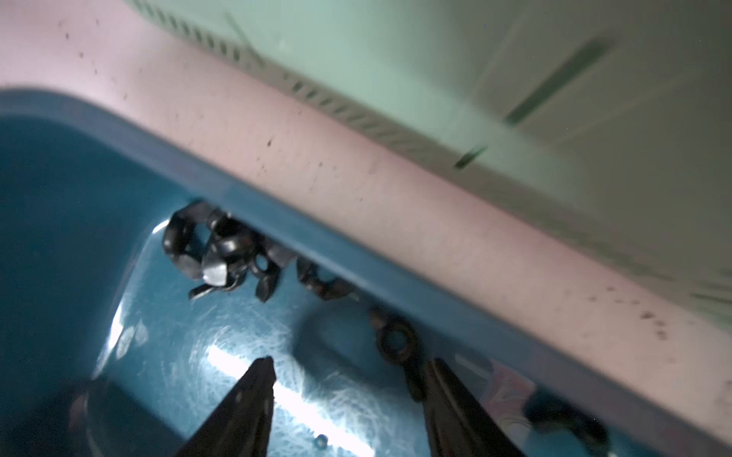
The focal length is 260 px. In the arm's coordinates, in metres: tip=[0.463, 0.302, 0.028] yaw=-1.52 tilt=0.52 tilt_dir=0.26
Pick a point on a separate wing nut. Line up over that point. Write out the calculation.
Separate wing nut: at (396, 344)
Spot straight below the gripper: (358, 359)
Offset right in the picture ~ 0.015 m
Offset up in the picture ~ 0.006 m
Picture right, in the arm's axes = (cos(yaw), sin(yaw)) = (cos(-1.52), sin(-1.52)) = (0.051, -0.999)
Picture up, in the arm's axes = (-sin(yaw), cos(yaw)) = (0.999, 0.051)
Move = offset right * picture right + offset up * picture up = 0.015 * (0.051, -0.999) + 0.006 * (0.999, 0.051) = (0.007, -0.015) m
Target = tip + move = (0.463, 0.302) + (0.007, -0.015) = (0.470, 0.287) m
Distance to move = sqrt(0.007**2 + (-0.015)**2) = 0.017 m
Lined up before the move (within 0.02 m)? 0.017 < 0.02, so yes
